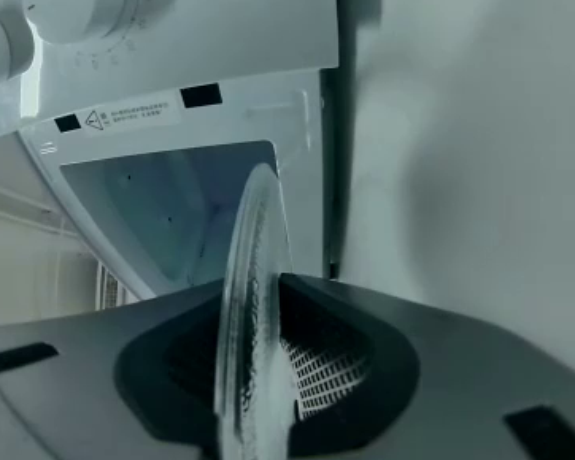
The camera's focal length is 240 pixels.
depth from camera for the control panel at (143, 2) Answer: Approximately 1.9 in.
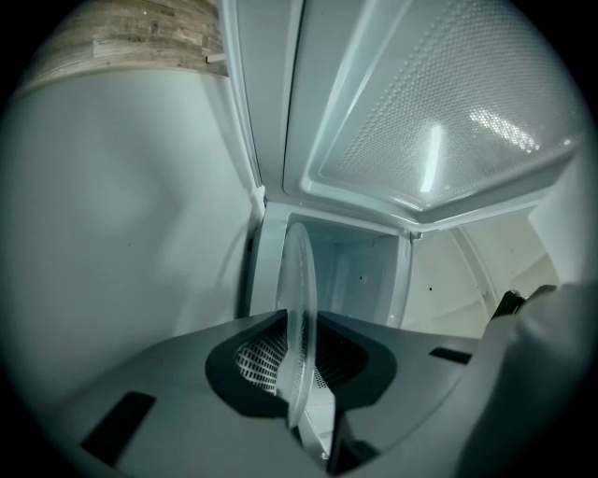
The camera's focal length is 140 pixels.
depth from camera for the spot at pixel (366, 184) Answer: Approximately 4.6 in.
